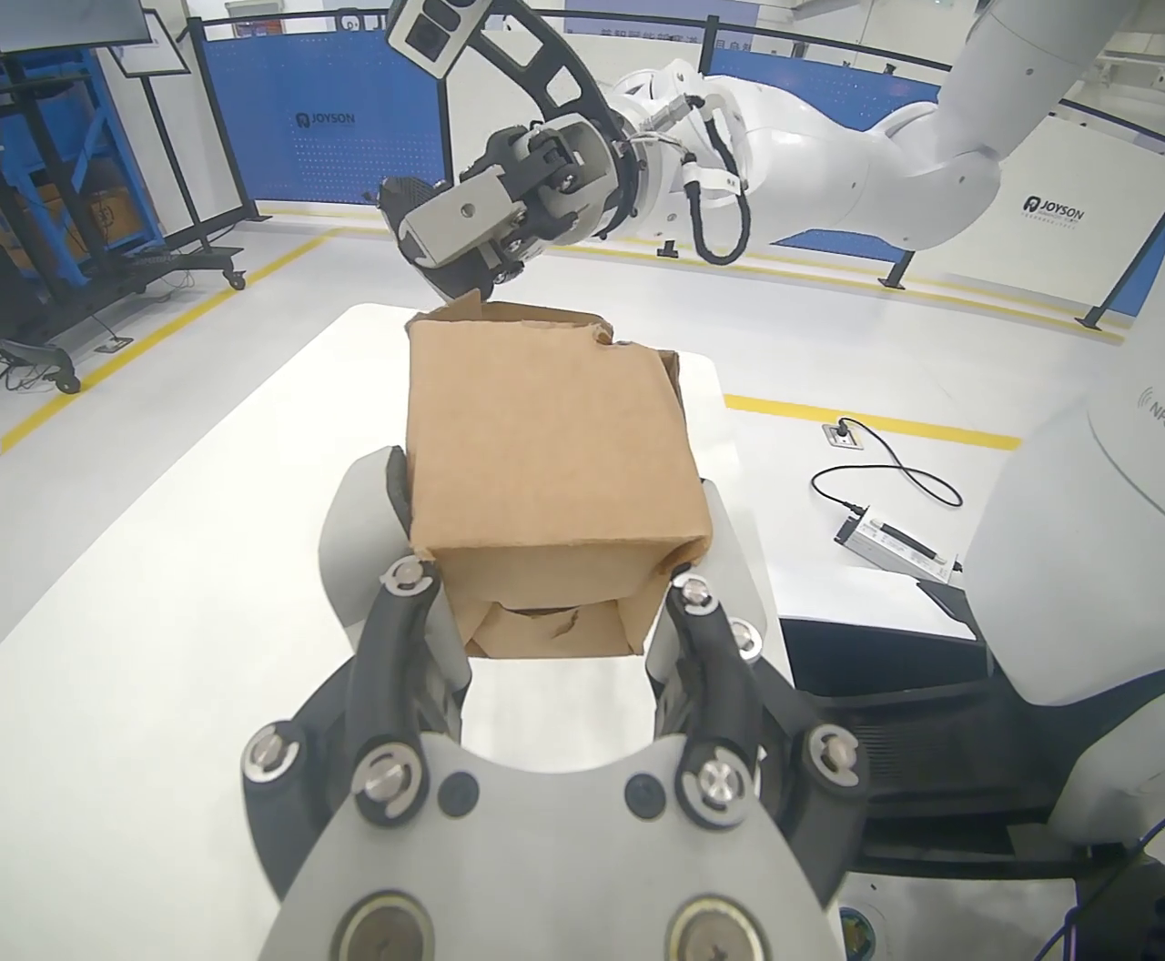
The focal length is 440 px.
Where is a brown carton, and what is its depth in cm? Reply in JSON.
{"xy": [560, 501], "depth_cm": 10.2}
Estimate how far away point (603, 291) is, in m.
2.373
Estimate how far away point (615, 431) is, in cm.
11.7
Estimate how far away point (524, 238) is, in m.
0.199
